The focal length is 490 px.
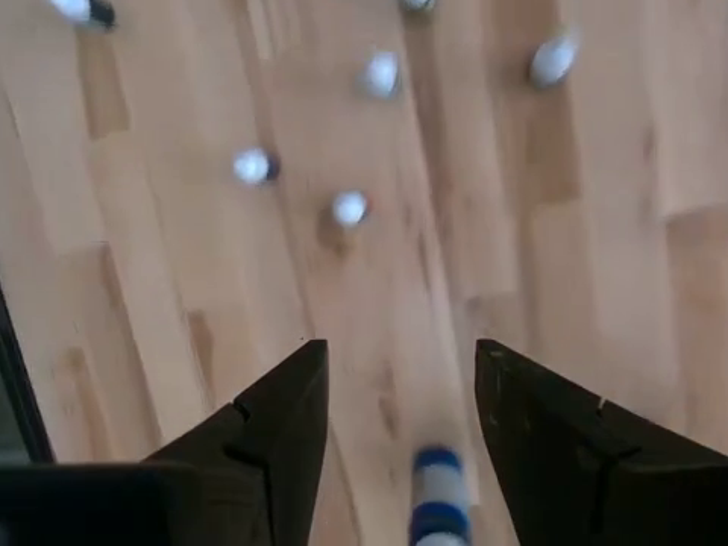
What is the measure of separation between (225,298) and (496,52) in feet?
0.75

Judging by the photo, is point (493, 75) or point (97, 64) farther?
point (97, 64)

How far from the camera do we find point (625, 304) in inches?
11.73

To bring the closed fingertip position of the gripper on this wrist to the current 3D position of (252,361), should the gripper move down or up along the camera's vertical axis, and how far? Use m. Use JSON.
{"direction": "down", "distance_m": 0.042}

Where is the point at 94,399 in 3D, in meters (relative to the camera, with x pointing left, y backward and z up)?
(0.198, -0.357, -0.093)

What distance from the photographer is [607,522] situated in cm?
5.9

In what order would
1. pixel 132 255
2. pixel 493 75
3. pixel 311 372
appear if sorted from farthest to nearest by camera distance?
1. pixel 132 255
2. pixel 493 75
3. pixel 311 372

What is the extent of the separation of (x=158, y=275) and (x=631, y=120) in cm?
31.1

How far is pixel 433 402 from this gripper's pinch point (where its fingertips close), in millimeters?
228

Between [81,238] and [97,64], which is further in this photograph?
[81,238]

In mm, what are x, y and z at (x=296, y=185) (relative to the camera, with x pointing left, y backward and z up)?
(43, -311, 55)

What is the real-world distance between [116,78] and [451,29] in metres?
0.21

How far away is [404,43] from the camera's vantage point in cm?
28.8

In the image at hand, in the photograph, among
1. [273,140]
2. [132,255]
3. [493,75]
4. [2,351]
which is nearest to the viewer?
[493,75]

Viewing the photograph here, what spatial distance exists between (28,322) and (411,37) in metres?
0.33

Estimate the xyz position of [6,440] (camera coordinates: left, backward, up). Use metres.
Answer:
(0.276, -0.373, -0.129)

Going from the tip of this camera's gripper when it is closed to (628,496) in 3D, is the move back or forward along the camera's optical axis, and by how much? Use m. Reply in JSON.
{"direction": "back", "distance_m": 0.054}

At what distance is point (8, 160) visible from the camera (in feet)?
1.09

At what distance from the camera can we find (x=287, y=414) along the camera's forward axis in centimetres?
7.1

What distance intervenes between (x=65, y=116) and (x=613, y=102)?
34.2 centimetres

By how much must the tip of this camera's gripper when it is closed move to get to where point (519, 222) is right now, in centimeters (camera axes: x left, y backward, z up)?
(-8.4, -18.8, 4.9)

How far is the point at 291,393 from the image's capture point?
0.08 m

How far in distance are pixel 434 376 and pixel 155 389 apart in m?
0.20

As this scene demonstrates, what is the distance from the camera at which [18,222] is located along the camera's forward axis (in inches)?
13.41

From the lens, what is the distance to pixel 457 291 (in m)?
0.31

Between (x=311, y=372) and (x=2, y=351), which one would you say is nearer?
(x=311, y=372)

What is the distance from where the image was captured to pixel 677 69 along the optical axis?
0.27 meters
